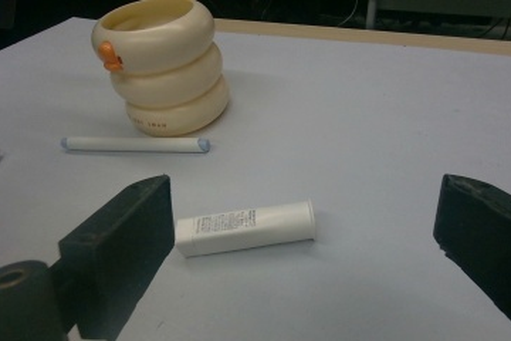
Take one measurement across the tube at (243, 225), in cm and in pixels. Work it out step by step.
Real size ≈ 2.3 cm
Opposite edges: (241, 211), (247, 247)
Size in the image = √((247 − 241)² + (247 − 211)²) = 36 px
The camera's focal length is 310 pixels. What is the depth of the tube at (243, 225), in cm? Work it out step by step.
Distance from the camera = focal length × real size ÷ size in the image = 310 × 2.3 ÷ 36 = 19.8 cm
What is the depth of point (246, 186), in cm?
24.1
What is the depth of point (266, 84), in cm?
34.4
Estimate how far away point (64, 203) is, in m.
0.25
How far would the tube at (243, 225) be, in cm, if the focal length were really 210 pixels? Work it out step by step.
Distance from the camera = focal length × real size ÷ size in the image = 210 × 2.3 ÷ 36 = 13.4 cm
